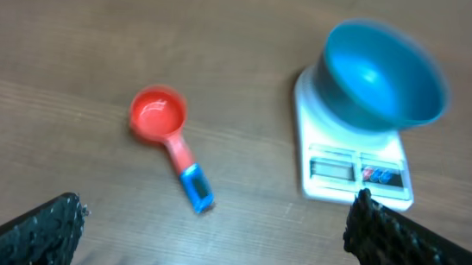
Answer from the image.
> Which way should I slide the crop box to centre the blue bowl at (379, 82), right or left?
right
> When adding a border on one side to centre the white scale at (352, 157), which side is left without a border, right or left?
left
